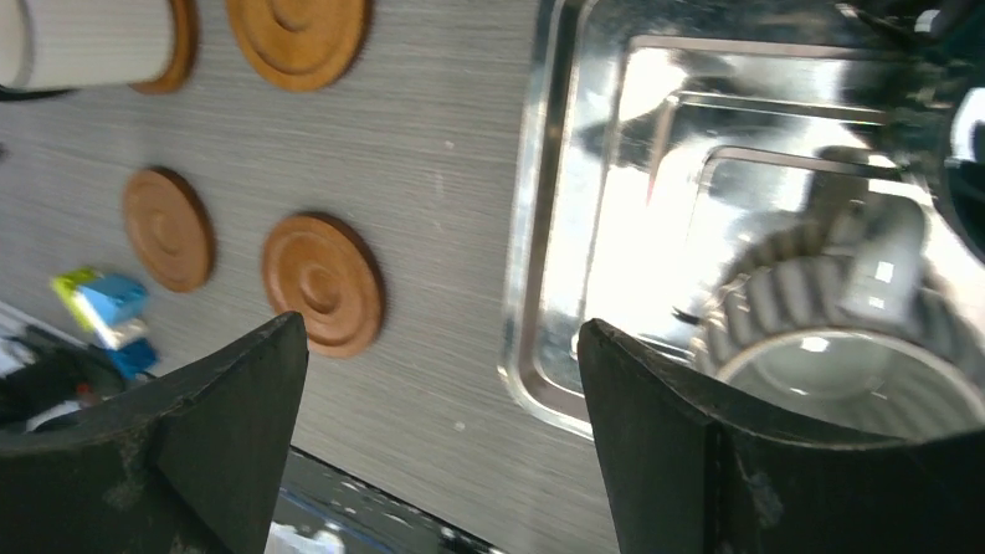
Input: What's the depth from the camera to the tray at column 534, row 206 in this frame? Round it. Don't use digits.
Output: twenty-nine centimetres
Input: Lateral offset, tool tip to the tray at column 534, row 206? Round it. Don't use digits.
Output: right: five centimetres
